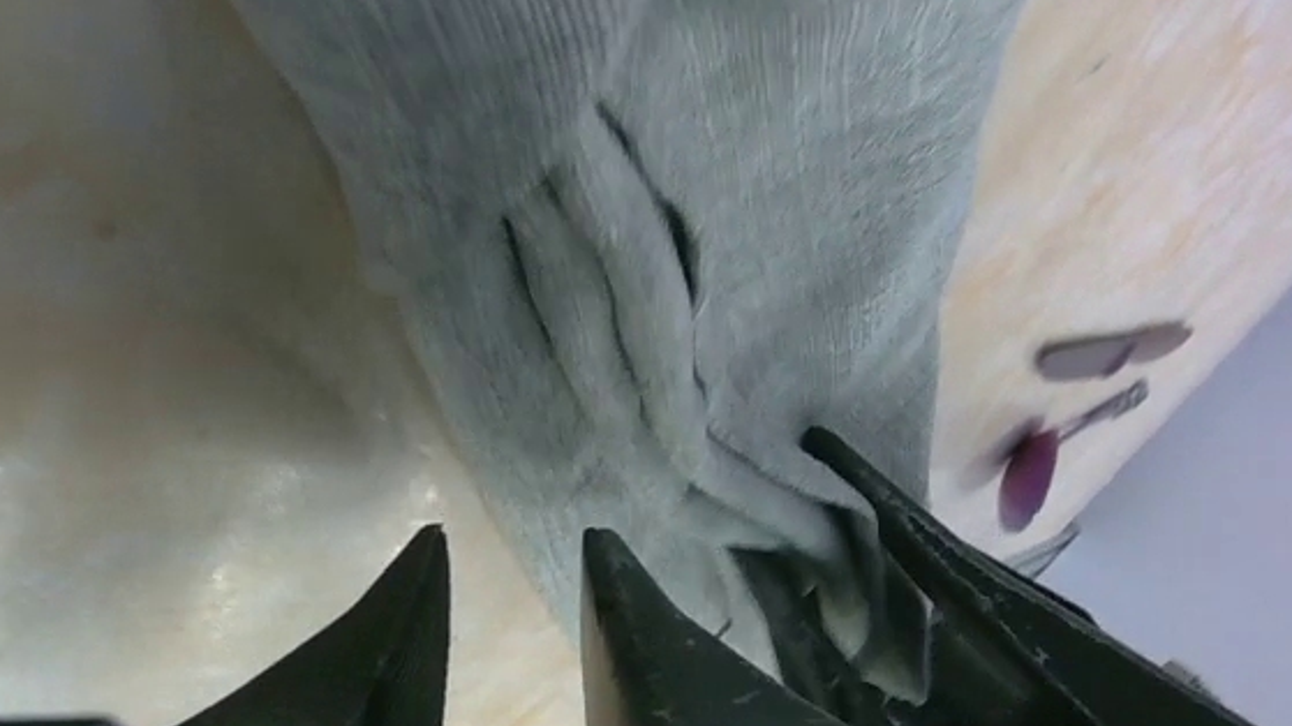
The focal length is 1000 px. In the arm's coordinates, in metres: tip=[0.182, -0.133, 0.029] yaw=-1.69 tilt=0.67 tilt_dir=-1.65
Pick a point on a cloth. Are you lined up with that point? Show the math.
Cloth: pixel (639, 70)
Spot straight below the gripper: (441, 473)
Offset right in the image ≈ 0.027 m
Offset up in the image ≈ 0.065 m
Image right, in the arm's axes = (cos(yaw), sin(yaw)) = (cos(-1.69), sin(-1.69)) = (-0.119, -0.993)
Image up, in the arm's axes = (-sin(yaw), cos(yaw)) = (0.993, -0.119)
Move = offset right · image right + offset up · image up = 0.027 · (-0.119, -0.993) + 0.065 · (0.993, -0.119) = (0.061, -0.035) m
Target = tip + move = (0.182, -0.133) + (0.061, -0.035) = (0.243, -0.168) m
Distance to move = √(0.061² + (-0.035)²) = 0.070 m
Lined up (within 0.02 m)? 0.070 ≥ 0.02, so no
